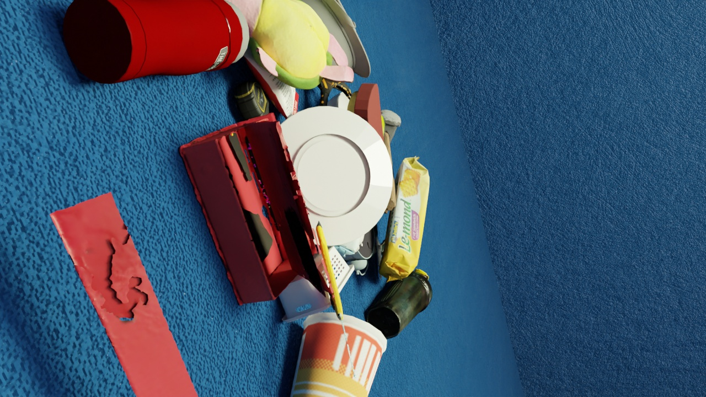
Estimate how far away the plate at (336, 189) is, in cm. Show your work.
Opposite edges: (334, 133), (334, 245)
Actual size across the view ≈ 16.6 cm
Size in the image = 245 - 133 = 112 px
Focal length ≈ 510 px
Depth = focal length · actual size / size in the image = 510 · 16.6 / 112 = 75.6 cm
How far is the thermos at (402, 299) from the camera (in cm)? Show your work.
Opposite edges: (374, 326), (427, 275)
Actual size across the view ≈ 15.6 cm
Size in the image = √((427 - 374)² + (326 - 275)²) = 74 px
Depth = focal length · actual size / size in the image = 510 · 15.6 / 74 = 107.5 cm
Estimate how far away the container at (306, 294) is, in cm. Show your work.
Opposite edges: (343, 258), (284, 322)
Actual size across the view ≈ 12.6 cm
Size in the image = √((343 - 284)² + (322 - 258)²) = 87 px
Depth = focal length · actual size / size in the image = 510 · 12.6 / 87 = 73.9 cm
